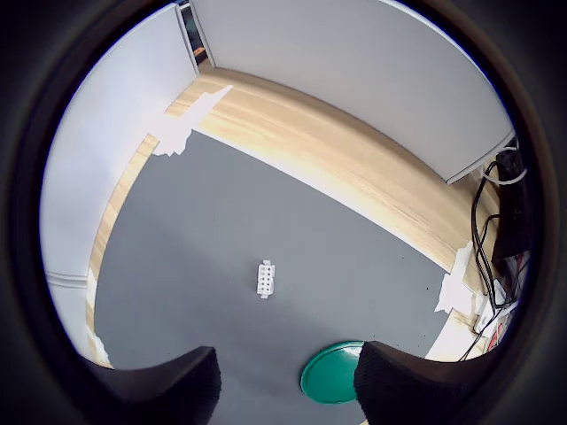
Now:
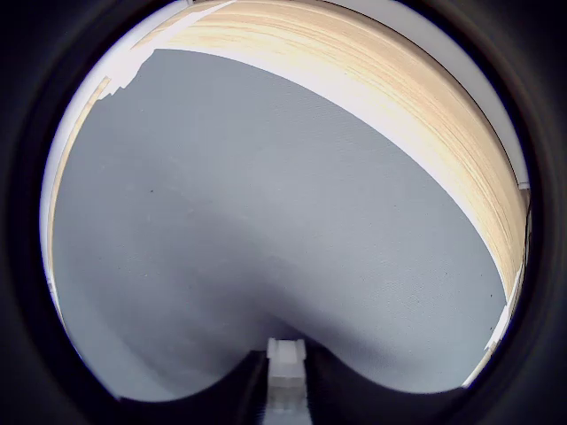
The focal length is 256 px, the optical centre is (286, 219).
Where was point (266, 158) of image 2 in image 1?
[259, 197]
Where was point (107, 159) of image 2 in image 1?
[181, 195]
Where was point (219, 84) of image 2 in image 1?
[237, 165]
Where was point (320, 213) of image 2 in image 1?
[279, 215]
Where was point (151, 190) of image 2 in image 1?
[213, 210]
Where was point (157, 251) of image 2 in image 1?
[216, 234]
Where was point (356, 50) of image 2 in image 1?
[298, 137]
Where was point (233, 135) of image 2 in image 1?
[246, 189]
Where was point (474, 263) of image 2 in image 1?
[368, 235]
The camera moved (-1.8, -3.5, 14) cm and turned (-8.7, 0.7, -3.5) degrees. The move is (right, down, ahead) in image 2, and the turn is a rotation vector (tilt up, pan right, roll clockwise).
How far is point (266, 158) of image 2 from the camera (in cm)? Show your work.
Match in image 1: (259, 197)
Lens distortion: small
Without the rotation = (259, 197) rotated by (8.7, -0.7, 3.5) degrees = (258, 155)
Parallax in x = 258 - 266 = -8 px, too small to triangulate
Estimated depth: about 8.0 cm
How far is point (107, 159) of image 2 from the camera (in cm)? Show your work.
Match in image 1: (181, 195)
Lens distortion: too large to triangulate
Estimated depth: about 8.0 cm
